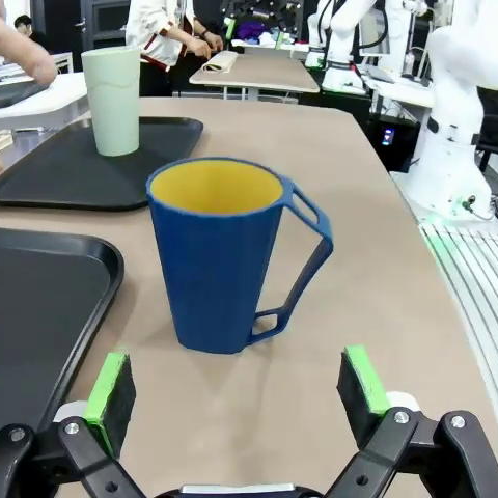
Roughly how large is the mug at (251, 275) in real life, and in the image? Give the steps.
Physical size ~ 12.6 cm
Opposite edges: (228, 158), (265, 340)
Size in the image = sqrt((265 - 228)**2 + (340 - 158)**2) = 186 px
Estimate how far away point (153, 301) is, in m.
0.289
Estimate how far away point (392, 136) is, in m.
2.603
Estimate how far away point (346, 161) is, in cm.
56.4
